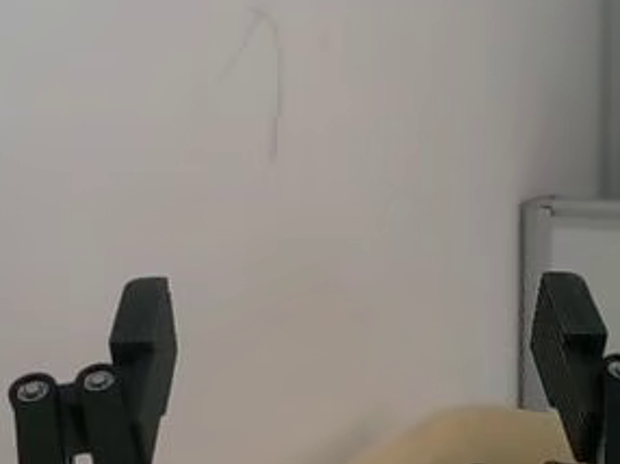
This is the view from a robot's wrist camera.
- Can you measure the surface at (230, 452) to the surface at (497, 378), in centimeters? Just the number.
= 49.1
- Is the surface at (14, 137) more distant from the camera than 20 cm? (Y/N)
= Y
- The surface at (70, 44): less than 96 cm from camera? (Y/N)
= Y
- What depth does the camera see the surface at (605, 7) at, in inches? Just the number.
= 50.9
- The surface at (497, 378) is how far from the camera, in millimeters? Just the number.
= 1026
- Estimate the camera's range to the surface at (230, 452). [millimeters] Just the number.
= 626
